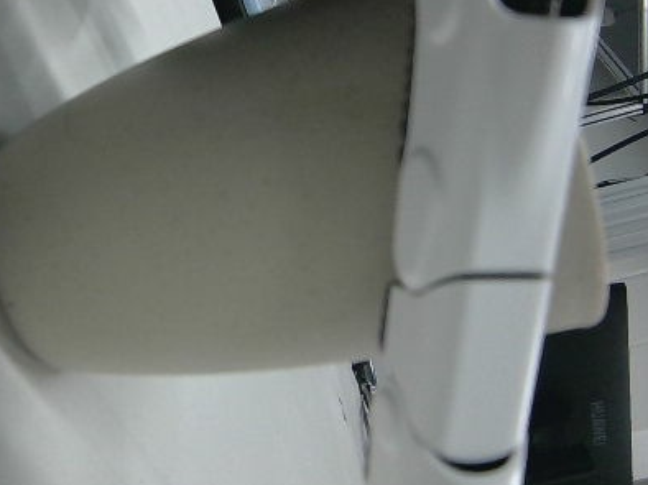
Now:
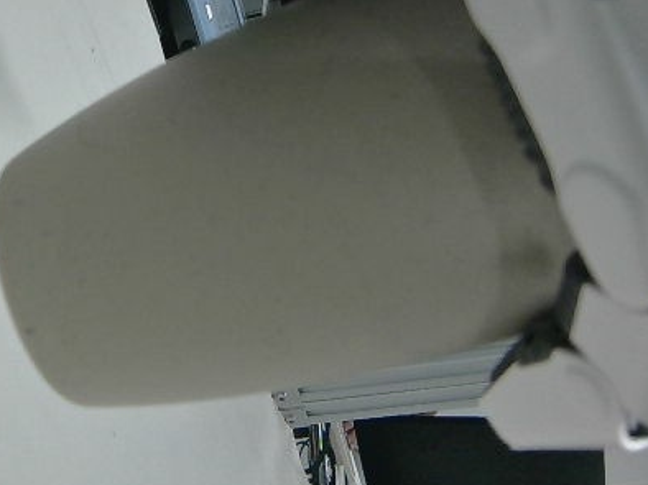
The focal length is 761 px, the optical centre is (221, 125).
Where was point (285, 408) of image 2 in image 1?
hidden
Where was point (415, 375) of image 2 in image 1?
hidden
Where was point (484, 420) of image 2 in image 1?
hidden
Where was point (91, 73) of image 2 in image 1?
out of view
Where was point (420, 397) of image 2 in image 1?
hidden
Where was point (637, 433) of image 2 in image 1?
on the gripper
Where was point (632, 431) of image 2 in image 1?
on the gripper
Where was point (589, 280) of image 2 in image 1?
on the gripper
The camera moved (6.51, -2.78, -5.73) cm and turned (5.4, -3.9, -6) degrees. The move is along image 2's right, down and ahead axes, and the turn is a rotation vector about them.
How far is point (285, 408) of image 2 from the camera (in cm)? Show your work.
Same point in image 1: hidden, so can't triangulate
Estimated depth: about 69.7 cm
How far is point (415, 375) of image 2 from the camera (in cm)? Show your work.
Same point in image 1: hidden, so can't triangulate
Estimated depth: about 66.4 cm
